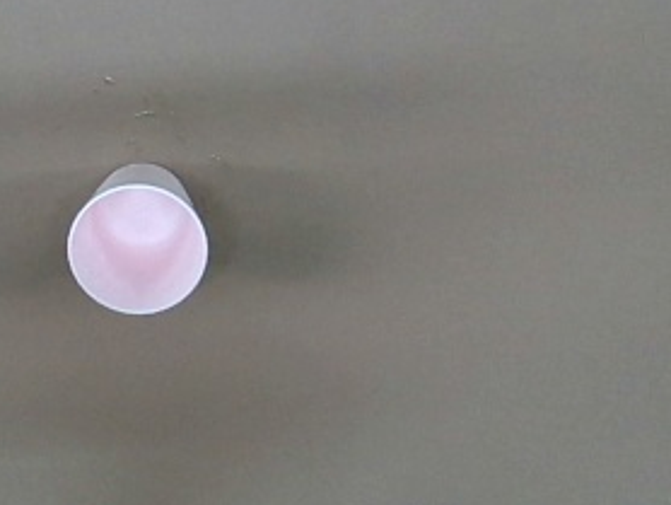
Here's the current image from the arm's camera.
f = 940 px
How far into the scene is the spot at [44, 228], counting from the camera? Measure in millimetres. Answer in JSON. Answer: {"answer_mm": 573}
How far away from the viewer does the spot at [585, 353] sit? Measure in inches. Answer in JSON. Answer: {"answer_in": 26.4}
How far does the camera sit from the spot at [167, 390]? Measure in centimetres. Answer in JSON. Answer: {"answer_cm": 62.8}
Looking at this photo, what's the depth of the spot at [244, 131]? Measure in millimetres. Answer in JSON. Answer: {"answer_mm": 573}
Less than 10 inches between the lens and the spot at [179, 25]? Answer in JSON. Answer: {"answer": false}
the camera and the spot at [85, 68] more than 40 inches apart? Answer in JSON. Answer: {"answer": false}
